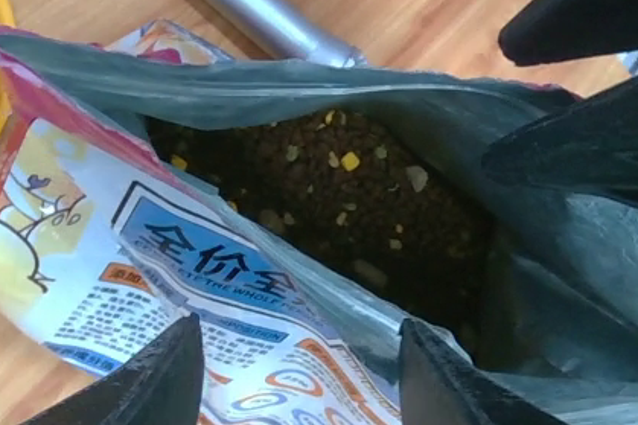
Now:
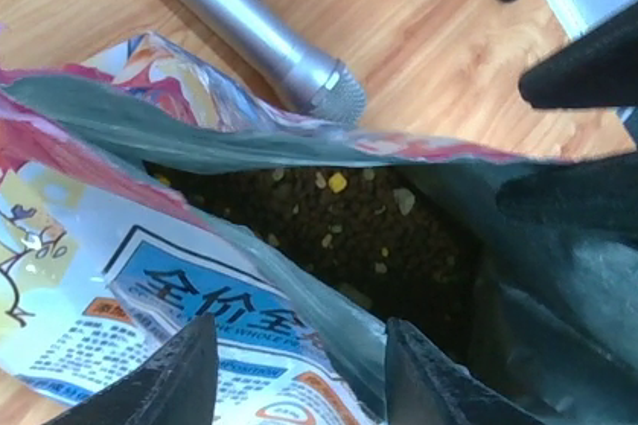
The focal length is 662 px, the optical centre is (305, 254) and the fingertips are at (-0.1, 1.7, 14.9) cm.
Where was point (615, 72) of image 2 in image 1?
[587, 17]
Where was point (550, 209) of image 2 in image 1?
[532, 165]
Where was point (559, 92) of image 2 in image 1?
[537, 45]
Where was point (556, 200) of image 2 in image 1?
[535, 153]
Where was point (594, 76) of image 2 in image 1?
[567, 24]
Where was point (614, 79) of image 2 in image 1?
[587, 26]
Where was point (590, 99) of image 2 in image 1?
[569, 50]
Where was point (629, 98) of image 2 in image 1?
[606, 44]
